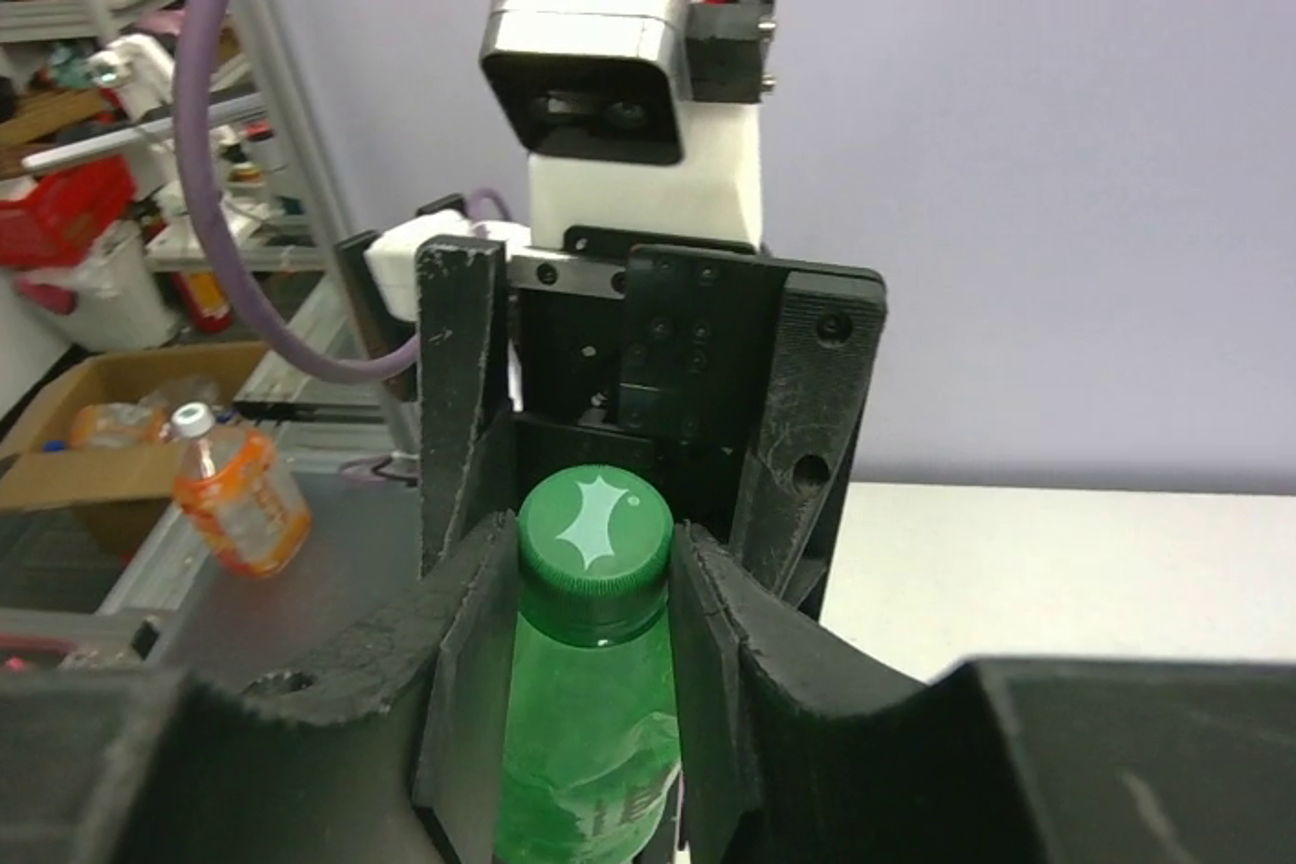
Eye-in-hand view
Query: Which direction would be a mistaken instruction for sliding from the bottle at column 234, row 490 over to the green cap at column 595, row 521 in this image, right or left?
Result: Left
Query: Stretching a string straight from the camera to each, which of the bottle at column 234, row 490 or the green cap at column 595, row 521 needs more string?
Result: The bottle
Query: Does reaching the green cap at column 595, row 521 with the camera take a longer move than reaching the bottle at column 234, row 490?
Result: No
Query: Relative to the bottle at column 234, row 490, is the camera's pointing error a leftward one?
Result: No
